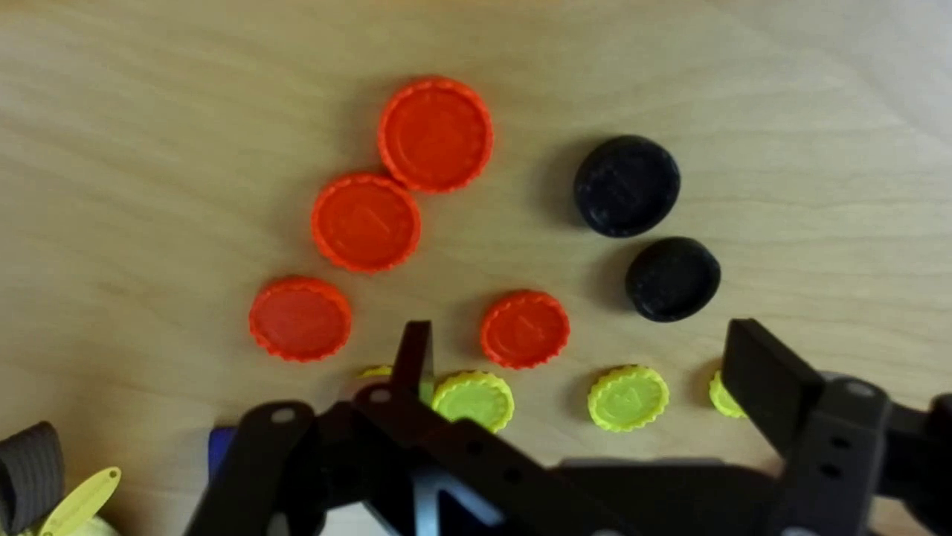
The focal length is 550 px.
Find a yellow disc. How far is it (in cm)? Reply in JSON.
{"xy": [628, 397], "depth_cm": 21.8}
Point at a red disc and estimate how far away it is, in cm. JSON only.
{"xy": [526, 329], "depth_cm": 19.3}
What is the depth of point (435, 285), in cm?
18.3
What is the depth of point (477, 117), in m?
0.149
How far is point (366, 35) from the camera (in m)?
0.140
